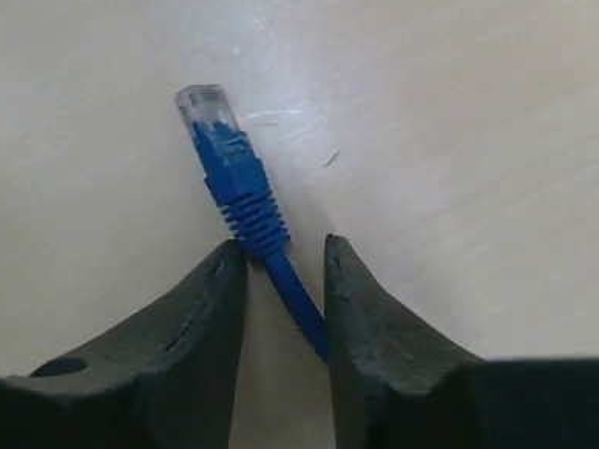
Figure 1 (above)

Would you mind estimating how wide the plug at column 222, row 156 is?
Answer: 1.3 cm
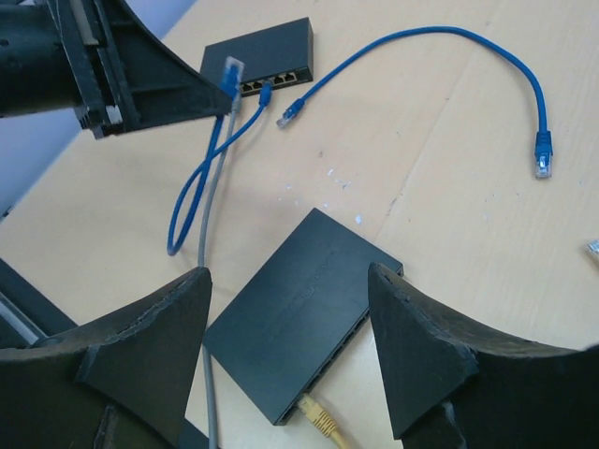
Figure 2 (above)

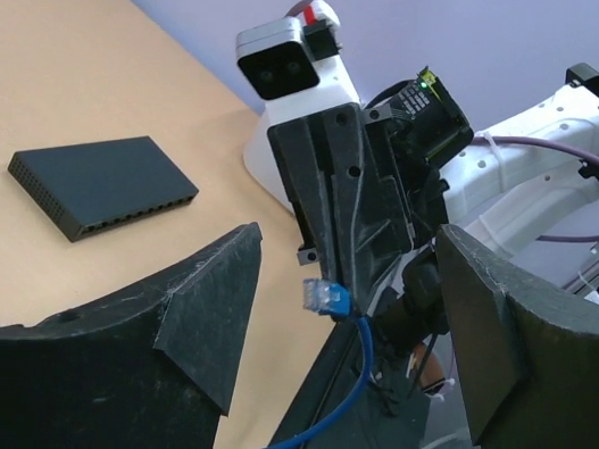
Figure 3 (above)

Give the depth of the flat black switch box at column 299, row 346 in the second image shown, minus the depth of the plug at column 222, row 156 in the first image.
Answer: 15.3 cm
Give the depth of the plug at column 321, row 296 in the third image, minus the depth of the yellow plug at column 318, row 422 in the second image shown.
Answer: -8.7 cm
